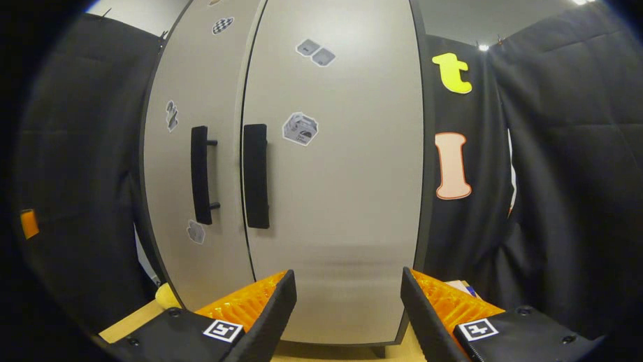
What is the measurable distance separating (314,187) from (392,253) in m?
0.159

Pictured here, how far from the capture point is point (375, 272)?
30.9cm

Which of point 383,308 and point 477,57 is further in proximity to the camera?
point 477,57

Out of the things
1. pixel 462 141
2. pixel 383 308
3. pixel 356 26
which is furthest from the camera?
pixel 462 141

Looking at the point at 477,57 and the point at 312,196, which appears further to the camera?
the point at 477,57

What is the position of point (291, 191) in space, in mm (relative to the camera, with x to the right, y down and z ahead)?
(-41, 16, 296)

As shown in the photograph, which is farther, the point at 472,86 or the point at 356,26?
the point at 472,86

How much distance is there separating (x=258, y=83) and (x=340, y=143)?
6.06 inches

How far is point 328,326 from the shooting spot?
1.113 ft

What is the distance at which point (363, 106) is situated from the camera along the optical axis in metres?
0.276

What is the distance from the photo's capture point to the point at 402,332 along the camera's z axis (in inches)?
13.12

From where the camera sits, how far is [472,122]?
2.710 feet

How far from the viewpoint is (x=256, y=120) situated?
0.941ft

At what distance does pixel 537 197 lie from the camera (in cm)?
59.4

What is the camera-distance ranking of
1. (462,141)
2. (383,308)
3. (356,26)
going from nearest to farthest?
(356,26), (383,308), (462,141)

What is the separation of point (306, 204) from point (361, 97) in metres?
0.177

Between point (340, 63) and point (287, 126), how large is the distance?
0.124 m

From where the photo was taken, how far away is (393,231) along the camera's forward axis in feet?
0.974

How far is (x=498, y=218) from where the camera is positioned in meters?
0.802

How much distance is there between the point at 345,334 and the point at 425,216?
30.8 centimetres

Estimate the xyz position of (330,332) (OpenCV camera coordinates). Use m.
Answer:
(0.007, 0.335, 0.343)

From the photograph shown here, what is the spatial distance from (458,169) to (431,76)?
2.325 feet

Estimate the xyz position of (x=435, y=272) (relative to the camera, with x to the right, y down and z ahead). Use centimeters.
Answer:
(50.4, 48.0, 84.5)
